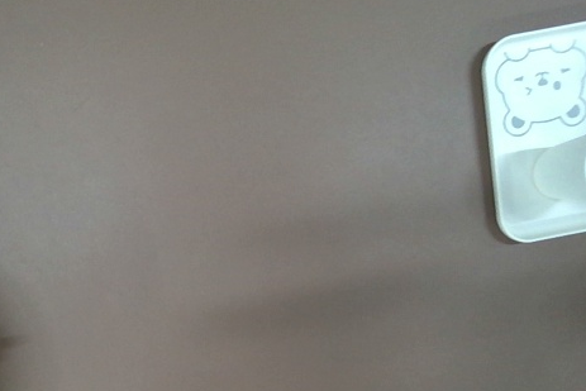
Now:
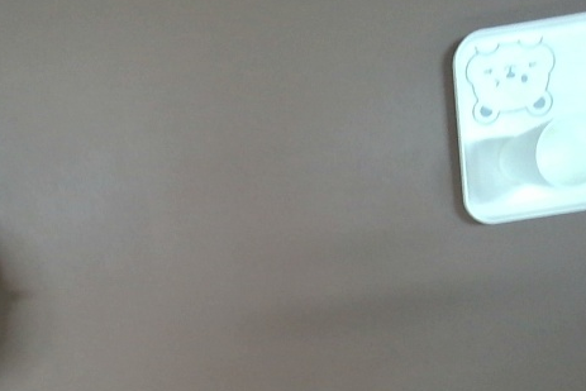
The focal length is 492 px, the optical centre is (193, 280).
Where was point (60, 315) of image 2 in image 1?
[58, 362]
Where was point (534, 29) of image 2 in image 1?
[567, 32]
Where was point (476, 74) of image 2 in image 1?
[506, 81]
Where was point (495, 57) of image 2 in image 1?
[526, 63]
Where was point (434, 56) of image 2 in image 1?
[463, 63]
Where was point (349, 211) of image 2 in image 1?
[375, 235]
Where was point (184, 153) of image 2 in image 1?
[192, 177]
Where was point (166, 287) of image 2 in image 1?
[177, 326]
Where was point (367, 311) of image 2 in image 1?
[397, 342]
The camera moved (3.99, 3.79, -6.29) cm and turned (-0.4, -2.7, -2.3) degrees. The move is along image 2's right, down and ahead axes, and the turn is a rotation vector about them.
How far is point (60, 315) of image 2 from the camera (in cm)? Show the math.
In image 1: (58, 362)
Lens distortion: small
Without the rotation = (58, 362) rotated by (0.4, 2.7, 2.3) degrees = (80, 353)
Disparity in y = 353 - 315 = 38 px
Pixels from centre = 353 - 280 = 73 px
Depth = (focal length * move down - pixels from centre * move ahead) / disparity = (492 * 3.79 - 73 * (-6.29)) / 38 = (1864.68 - (-459.17)) / 38 = 2323.85 / 38 = 61.2 cm
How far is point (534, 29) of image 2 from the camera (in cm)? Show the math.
In image 1: (567, 32)
Lens distortion: small
Without the rotation = (567, 32) rotated by (0.4, 2.7, 2.3) degrees = (617, 34)
Disparity in x = 617 - 534 = 83 px
Pixels from centre = 617 - 193 = 424 px
Depth = (focal length * move right - pixels from centre * move ahead) / disparity = (492 * 3.99 - 424 * (-6.29)) / 83 = (1963.08 - (-2666.96)) / 83 = 4630.04 / 83 = 55.8 cm
